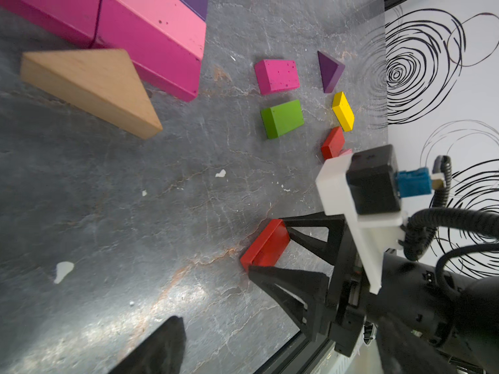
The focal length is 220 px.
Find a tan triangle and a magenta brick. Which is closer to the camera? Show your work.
Tan triangle: pixel (91, 78), depth ~ 10.4 cm
Magenta brick: pixel (276, 73), depth ~ 23.4 cm
Depths: 10.4 < 23.4
Answer: tan triangle
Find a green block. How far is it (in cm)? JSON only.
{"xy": [282, 118], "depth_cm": 24.2}
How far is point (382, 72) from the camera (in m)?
0.644
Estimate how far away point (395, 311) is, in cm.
16.2
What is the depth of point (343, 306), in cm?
16.0
